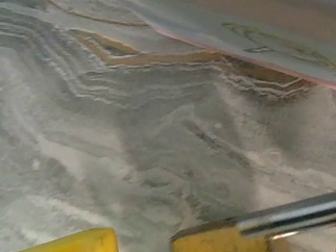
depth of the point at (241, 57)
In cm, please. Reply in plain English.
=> The point at (241, 57) has a depth from the camera of 10.4 centimetres.
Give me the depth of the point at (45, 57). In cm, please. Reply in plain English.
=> In camera coordinates, the point at (45, 57) has a depth of 12.2 centimetres.
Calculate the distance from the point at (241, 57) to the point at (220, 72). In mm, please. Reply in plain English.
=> distance from the point at (241, 57) to the point at (220, 72) is roughly 7 millimetres
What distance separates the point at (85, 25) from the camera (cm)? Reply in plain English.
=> The estimated depth of the point at (85, 25) from the camera is 11.9 centimetres.
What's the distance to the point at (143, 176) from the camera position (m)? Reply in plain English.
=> The z-distance from the camera to the point at (143, 176) is 0.114 metres.
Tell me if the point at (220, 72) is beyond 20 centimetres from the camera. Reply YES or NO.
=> NO.
